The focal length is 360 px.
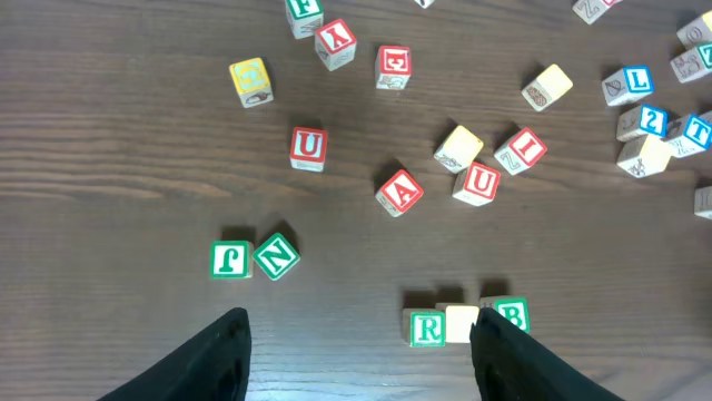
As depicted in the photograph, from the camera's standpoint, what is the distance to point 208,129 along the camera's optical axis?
343 mm

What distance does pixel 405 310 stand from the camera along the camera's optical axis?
32.9 cm

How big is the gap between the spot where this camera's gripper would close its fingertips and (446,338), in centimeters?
23.8

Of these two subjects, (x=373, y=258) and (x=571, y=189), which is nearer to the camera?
(x=373, y=258)

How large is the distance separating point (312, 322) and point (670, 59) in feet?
1.665

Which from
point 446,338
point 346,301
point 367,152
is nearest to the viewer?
point 446,338

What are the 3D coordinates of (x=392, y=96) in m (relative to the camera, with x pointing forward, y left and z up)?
(0.373, -0.035, 0.108)

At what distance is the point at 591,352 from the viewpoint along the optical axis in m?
0.349

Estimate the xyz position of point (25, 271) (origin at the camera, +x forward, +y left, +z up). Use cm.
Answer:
(30.2, 28.2, -5.9)

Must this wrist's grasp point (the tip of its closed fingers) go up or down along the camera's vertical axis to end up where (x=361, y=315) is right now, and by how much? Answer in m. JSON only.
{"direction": "down", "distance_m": 0.070}

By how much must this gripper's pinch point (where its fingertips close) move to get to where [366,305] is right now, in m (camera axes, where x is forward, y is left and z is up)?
(0.236, -0.008, -0.062)

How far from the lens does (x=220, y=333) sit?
3.07 inches

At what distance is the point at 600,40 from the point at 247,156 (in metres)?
0.422

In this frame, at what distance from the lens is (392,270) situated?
0.340m

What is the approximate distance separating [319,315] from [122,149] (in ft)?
0.775

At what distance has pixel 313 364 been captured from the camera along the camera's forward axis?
316 mm

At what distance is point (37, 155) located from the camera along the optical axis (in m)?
0.320

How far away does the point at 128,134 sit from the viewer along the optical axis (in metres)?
0.333

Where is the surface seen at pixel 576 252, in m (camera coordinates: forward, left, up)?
(0.366, -0.223, -0.052)

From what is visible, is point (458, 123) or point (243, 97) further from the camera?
point (458, 123)

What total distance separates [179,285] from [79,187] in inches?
4.98

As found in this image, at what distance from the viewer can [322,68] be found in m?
0.369

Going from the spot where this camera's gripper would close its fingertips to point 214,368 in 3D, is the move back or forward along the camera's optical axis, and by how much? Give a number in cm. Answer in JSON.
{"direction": "back", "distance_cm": 2.0}

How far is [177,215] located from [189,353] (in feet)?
0.945

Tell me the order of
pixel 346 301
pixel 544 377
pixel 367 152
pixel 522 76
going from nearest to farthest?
pixel 544 377
pixel 346 301
pixel 367 152
pixel 522 76

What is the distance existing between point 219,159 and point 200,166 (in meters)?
0.018
